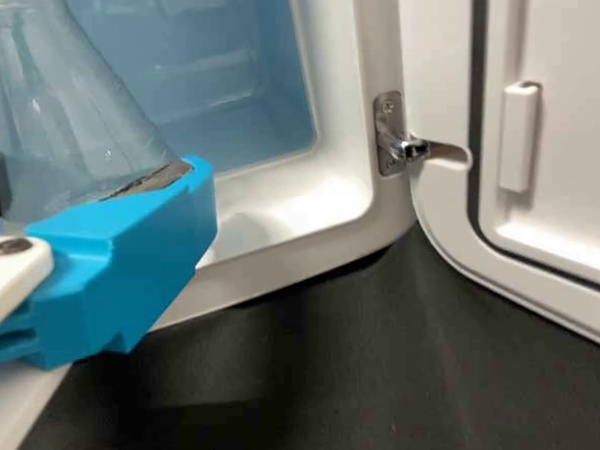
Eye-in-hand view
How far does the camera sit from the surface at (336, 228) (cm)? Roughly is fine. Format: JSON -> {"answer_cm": 20}
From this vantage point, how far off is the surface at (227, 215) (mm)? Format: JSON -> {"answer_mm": 222}
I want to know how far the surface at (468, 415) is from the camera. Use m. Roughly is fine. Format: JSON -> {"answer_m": 0.14}
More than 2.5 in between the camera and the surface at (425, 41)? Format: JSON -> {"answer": true}
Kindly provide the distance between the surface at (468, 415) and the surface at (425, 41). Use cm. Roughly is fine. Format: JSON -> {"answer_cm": 12}
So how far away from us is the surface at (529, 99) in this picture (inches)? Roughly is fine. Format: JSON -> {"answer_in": 5}
